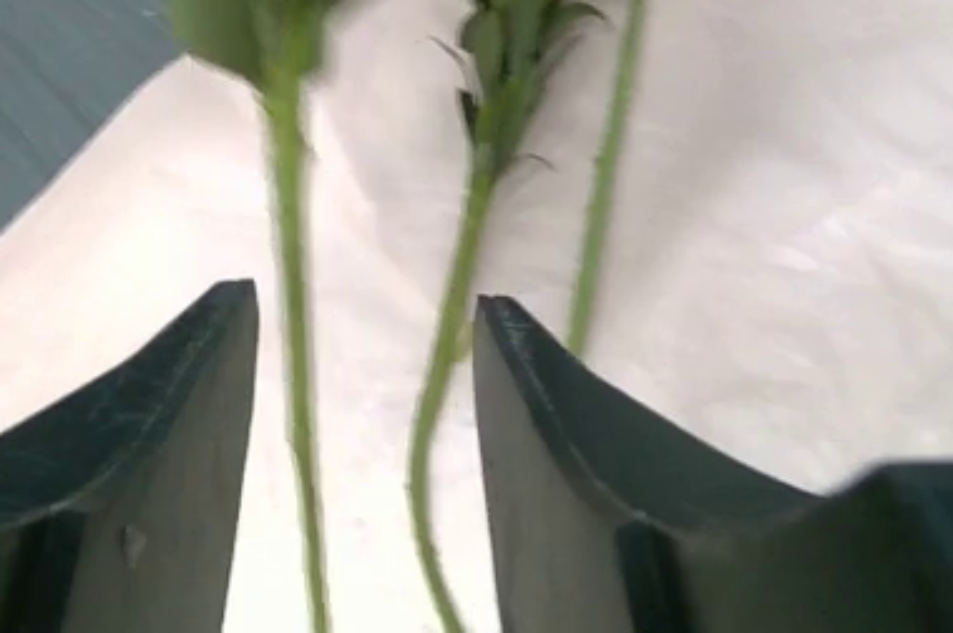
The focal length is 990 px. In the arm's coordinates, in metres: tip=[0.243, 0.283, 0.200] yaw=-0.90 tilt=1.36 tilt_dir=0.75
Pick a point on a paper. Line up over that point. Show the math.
Paper: pixel (896, 244)
Going straight down, the gripper lands at: (574, 512)
Offset right in the image ~ 0.105 m
Offset up in the image ~ 0.073 m
Image right, in the arm's axes = (cos(yaw), sin(yaw)) = (cos(-0.90), sin(-0.90)) = (0.622, -0.783)
Image up, in the arm's axes = (-sin(yaw), cos(yaw)) = (0.783, 0.622)
Move = offset right * image right + offset up * image up = 0.105 * (0.622, -0.783) + 0.073 * (0.783, 0.622) = (0.122, -0.037) m
Goal = tip + move = (0.243, 0.283) + (0.122, -0.037) = (0.365, 0.246) m
Length of the move = sqrt(0.122**2 + (-0.037)**2) = 0.127 m
Lined up already (within 0.02 m)? 0.127 >= 0.02, so no
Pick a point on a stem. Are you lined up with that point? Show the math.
Stem: pixel (479, 199)
Going straight down, the gripper lands at: (574, 512)
Offset right in the image ~ -0.023 m
Offset up in the image ~ 0.105 m
Image right, in the arm's axes = (cos(yaw), sin(yaw)) = (cos(-0.90), sin(-0.90)) = (0.622, -0.783)
Image up, in the arm's axes = (-sin(yaw), cos(yaw)) = (0.783, 0.622)
Move = offset right * image right + offset up * image up = -0.023 * (0.622, -0.783) + 0.105 * (0.783, 0.622) = (0.068, 0.083) m
Goal = tip + move = (0.243, 0.283) + (0.068, 0.083) = (0.311, 0.366) m
Length of the move = sqrt(0.068**2 + 0.083**2) = 0.107 m
Lined up (within 0.02 m)? 0.107 >= 0.02, so no
